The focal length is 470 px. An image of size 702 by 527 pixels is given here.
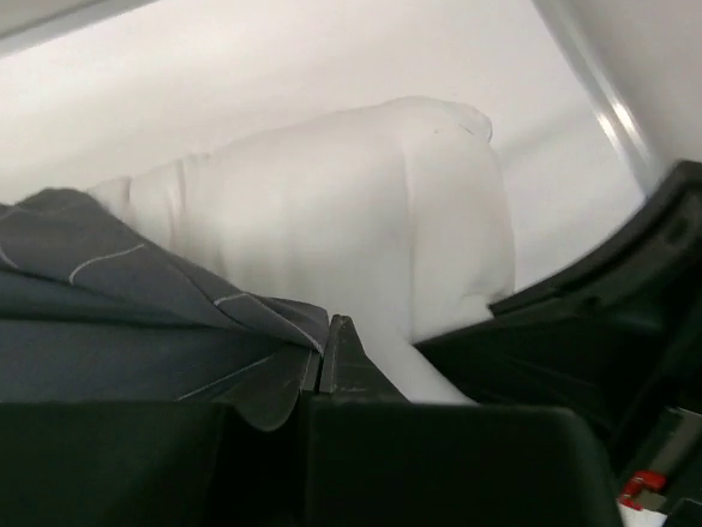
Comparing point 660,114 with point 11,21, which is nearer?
point 11,21

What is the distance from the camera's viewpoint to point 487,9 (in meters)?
0.526

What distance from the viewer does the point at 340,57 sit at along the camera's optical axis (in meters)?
0.476

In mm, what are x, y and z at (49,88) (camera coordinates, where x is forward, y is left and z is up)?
(410, 266, 155)

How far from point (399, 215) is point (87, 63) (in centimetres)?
35.2

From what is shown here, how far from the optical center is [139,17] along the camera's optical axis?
435 mm

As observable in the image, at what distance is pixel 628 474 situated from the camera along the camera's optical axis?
0.482 feet

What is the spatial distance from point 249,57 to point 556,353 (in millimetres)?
410

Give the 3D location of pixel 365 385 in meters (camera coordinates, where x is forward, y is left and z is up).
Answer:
(0.087, -0.003, -0.023)

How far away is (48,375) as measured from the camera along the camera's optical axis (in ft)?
0.598

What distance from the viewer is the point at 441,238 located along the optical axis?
0.239m

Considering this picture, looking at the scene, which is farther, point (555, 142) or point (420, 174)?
point (555, 142)

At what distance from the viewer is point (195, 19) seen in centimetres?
44.7

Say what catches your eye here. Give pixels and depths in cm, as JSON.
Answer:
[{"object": "pillow", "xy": [346, 220], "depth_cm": 24.6}]

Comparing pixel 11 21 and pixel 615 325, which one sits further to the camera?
pixel 11 21

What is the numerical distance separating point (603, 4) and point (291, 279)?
553 mm

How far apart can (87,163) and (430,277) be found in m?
0.338

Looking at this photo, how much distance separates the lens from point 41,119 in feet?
1.328
